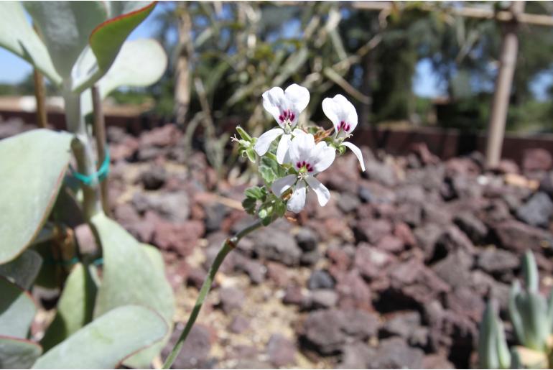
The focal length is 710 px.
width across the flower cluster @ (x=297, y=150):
76 millimetres.
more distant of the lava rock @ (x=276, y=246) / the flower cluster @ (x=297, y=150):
The lava rock.
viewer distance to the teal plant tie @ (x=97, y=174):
586 millimetres.
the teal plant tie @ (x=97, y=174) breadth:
31 millimetres.
